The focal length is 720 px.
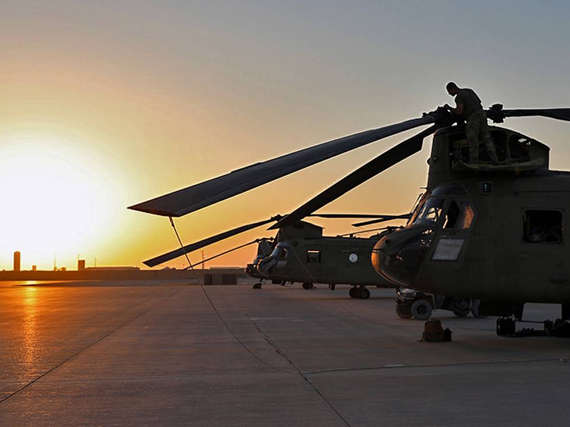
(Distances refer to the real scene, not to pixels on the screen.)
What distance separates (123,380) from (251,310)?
16.2 metres

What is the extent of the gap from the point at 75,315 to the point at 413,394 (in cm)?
1816

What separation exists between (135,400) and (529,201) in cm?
845

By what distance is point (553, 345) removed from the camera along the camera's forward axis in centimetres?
1375

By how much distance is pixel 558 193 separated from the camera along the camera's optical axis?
44.4ft

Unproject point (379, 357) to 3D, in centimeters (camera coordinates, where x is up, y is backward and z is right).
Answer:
(-243, -1208, 160)

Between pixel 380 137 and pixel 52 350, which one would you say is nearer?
pixel 380 137

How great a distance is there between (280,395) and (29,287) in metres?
66.6

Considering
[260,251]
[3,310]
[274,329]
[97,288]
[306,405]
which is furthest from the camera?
[97,288]

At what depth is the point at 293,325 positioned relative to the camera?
19.3 meters

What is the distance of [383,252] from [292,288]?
129ft

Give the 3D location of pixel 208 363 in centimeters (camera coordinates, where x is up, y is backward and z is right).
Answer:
(-247, -1182, -127)

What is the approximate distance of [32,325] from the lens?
807 inches

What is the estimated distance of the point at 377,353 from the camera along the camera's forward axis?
12.7 m

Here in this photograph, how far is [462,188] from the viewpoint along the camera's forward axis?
542 inches

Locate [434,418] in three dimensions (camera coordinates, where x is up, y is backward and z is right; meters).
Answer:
(-2.06, -7.20, 1.50)

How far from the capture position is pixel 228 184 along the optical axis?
8492mm

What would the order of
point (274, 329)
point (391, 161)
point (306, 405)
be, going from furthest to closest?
1. point (274, 329)
2. point (391, 161)
3. point (306, 405)

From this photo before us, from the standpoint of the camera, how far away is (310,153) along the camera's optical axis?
9735 mm

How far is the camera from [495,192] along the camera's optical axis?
13605mm

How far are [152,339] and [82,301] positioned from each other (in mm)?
20818

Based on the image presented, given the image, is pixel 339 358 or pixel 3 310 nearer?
pixel 339 358
